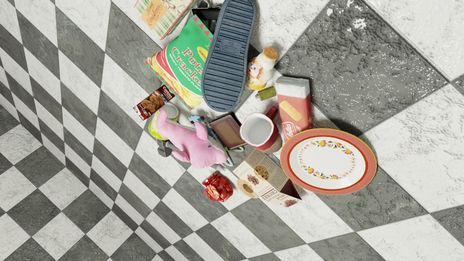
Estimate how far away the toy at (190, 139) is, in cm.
105.1
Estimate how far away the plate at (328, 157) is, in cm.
82.8
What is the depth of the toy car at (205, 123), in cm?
107.4
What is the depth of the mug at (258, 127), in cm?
86.0
